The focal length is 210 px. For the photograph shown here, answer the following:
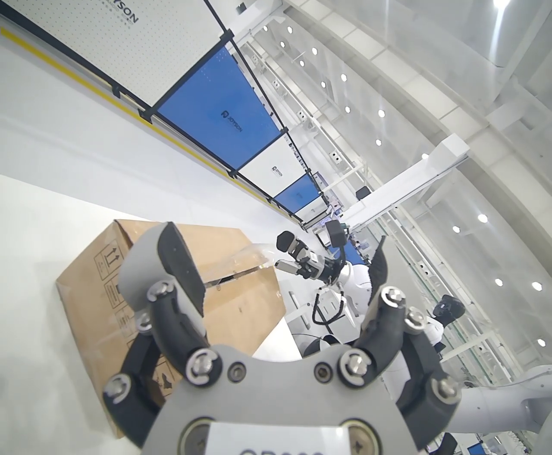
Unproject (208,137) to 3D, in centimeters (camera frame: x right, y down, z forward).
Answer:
(-93.0, -115.4, 258.7)

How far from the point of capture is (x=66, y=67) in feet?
4.548

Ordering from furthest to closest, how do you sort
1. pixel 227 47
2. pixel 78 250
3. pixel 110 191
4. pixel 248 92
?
1. pixel 248 92
2. pixel 227 47
3. pixel 110 191
4. pixel 78 250

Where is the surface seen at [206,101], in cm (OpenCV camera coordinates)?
(-82.5, -138.0, 220.4)

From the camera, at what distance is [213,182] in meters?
2.603

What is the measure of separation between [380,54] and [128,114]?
911.2 cm

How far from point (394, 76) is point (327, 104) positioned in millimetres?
2608

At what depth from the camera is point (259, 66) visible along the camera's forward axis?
795.6cm

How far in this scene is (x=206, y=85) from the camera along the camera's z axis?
2.063 meters

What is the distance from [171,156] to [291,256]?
211.7 cm

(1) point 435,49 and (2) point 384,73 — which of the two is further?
(2) point 384,73

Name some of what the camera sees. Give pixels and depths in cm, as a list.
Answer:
- box (99, 280): 25.6 cm

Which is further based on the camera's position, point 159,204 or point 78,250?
point 159,204

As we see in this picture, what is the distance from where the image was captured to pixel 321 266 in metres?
0.467

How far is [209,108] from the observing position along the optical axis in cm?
228.4

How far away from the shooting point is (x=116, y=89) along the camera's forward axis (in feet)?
5.694

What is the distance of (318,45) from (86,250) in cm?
1103.0

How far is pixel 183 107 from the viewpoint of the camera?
2.149 m
